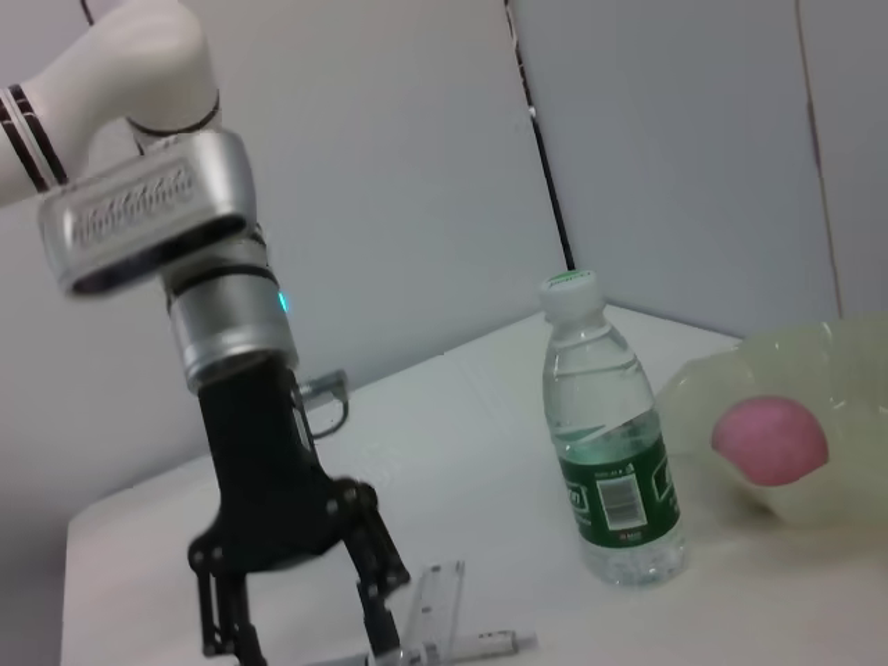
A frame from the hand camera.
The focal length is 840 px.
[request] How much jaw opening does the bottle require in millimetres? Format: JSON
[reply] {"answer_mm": 58}
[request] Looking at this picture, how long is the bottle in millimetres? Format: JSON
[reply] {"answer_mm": 184}
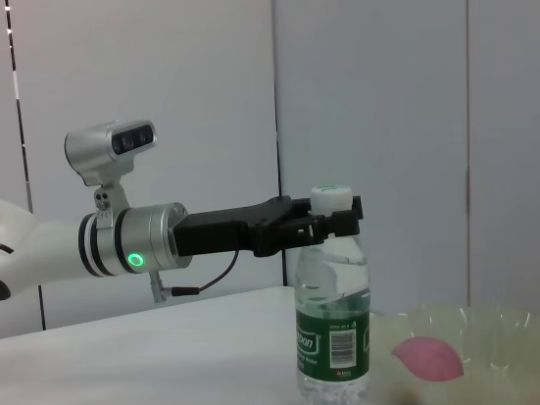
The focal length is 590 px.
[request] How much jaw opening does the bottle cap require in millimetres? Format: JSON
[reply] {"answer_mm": 22}
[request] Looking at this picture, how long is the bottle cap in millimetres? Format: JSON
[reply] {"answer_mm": 33}
